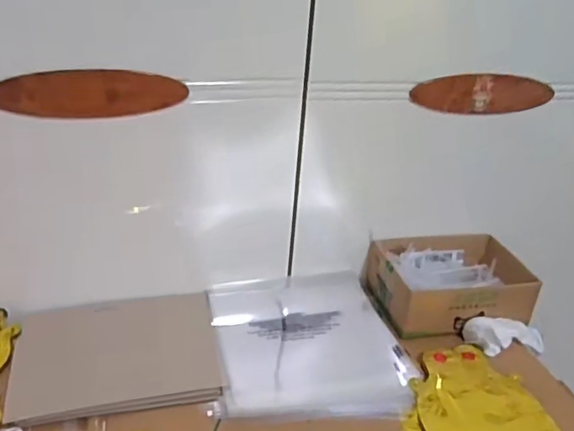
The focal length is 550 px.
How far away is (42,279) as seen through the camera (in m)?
0.653

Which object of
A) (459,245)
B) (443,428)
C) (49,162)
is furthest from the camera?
(459,245)

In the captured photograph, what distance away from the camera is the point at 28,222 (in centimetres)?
63.3

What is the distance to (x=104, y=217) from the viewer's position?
2.187ft

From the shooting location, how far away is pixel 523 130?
1.301 meters

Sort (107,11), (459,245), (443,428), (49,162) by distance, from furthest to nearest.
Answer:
(459,245) → (107,11) → (49,162) → (443,428)

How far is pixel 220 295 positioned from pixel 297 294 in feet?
0.339

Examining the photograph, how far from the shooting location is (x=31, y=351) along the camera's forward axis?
1.973 feet

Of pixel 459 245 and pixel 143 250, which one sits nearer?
pixel 143 250

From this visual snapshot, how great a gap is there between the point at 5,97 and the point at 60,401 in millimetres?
310

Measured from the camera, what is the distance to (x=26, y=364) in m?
0.587

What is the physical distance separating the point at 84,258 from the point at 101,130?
0.157m

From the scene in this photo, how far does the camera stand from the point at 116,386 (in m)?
0.603

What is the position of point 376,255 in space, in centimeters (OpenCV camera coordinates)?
(11.9, 5.3, 72.8)

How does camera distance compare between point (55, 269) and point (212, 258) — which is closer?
point (55, 269)

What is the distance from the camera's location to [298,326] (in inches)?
26.40

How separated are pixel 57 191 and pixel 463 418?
51.3cm

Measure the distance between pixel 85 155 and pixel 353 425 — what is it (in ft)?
1.380

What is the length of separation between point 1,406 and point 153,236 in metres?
0.252

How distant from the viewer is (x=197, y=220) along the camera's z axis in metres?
0.714

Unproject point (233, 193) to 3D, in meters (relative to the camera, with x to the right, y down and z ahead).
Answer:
(-0.069, -0.029, 0.705)

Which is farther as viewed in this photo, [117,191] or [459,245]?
[459,245]

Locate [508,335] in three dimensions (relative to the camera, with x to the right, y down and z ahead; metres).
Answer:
(0.273, 0.148, 0.677)
